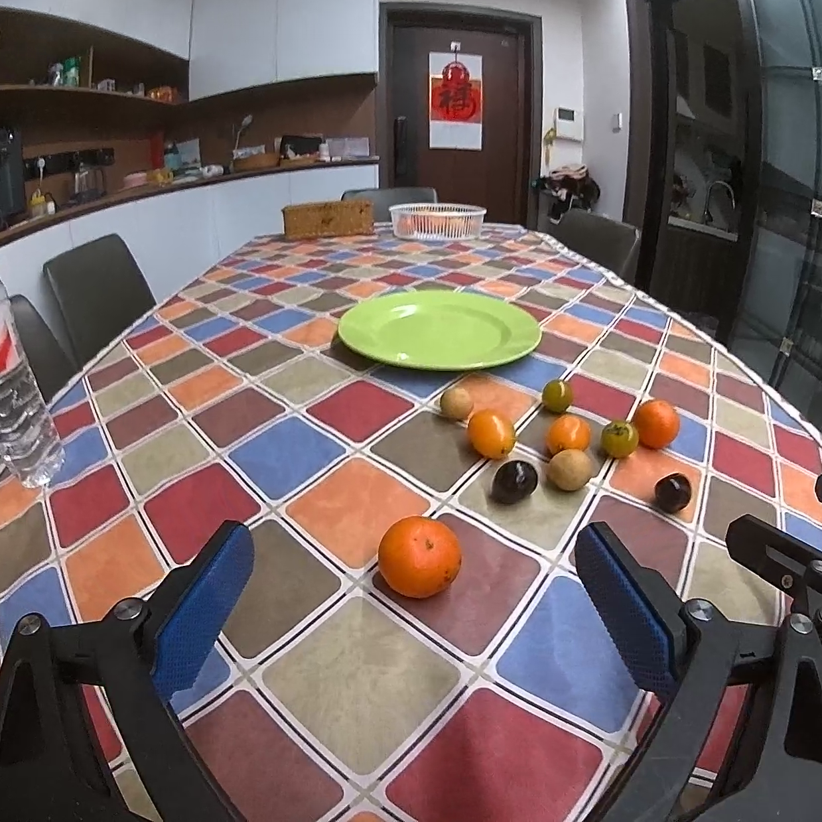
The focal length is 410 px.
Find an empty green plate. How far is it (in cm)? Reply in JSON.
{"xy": [438, 338], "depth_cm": 44.2}
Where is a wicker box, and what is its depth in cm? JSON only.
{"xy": [329, 219], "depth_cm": 101.8}
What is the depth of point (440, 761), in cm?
11.9
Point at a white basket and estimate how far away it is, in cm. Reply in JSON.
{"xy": [438, 219], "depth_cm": 93.7}
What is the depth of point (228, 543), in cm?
9.6
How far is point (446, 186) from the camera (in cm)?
231.4
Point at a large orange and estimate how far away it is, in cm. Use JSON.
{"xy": [418, 556], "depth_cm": 17.7}
